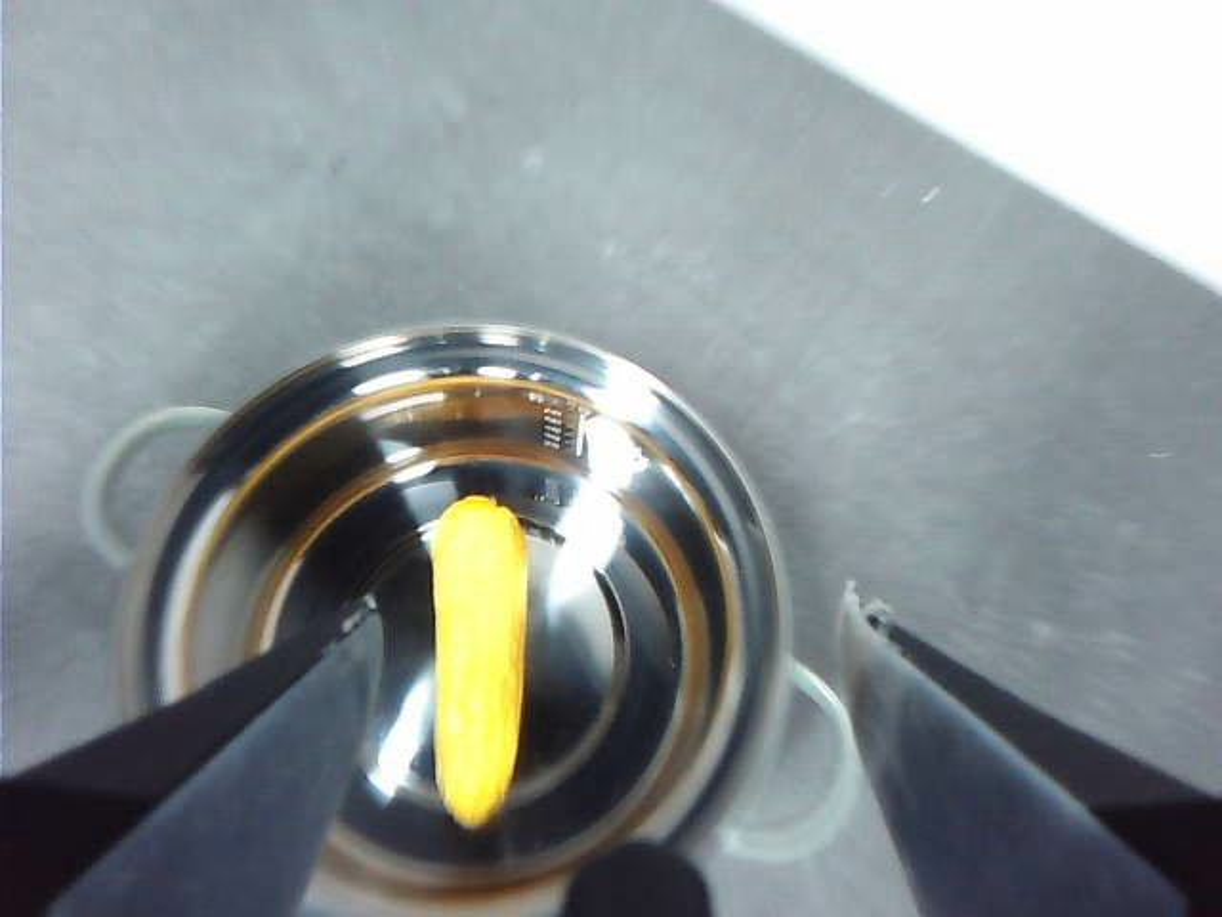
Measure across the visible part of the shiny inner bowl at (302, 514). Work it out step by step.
True span ≈ 22.4 cm
Edges: (131, 655), (772, 566)
Span in the image = √((772 − 131)² + (655 − 566)²) = 647 px
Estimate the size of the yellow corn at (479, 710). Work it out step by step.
True span ≈ 13.0 cm
Edges: (479, 497), (479, 826)
Span in the image = 826 − 497 = 329 px
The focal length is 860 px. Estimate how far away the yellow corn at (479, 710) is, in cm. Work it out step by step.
Depth = focal length × true span ÷ span in the image = 860 × 13.0 ÷ 329 = 34.0 cm
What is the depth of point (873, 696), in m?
0.120
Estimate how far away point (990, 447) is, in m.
0.496
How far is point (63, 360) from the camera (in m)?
0.470
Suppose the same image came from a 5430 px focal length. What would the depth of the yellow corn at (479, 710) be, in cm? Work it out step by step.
Depth = focal length × true span ÷ span in the image = 5430 × 13.0 ÷ 329 = 214.6 cm
